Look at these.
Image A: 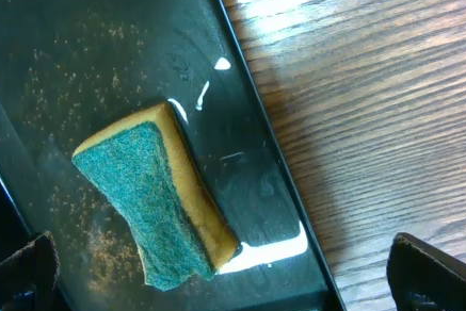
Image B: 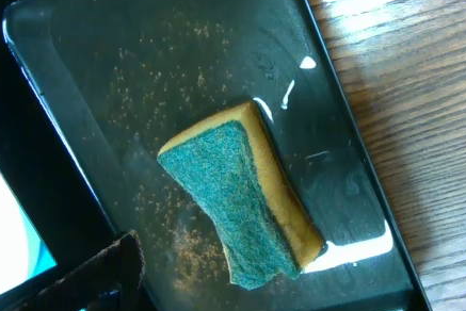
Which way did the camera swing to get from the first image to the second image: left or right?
Left
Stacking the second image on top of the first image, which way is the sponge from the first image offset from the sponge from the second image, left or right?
Left
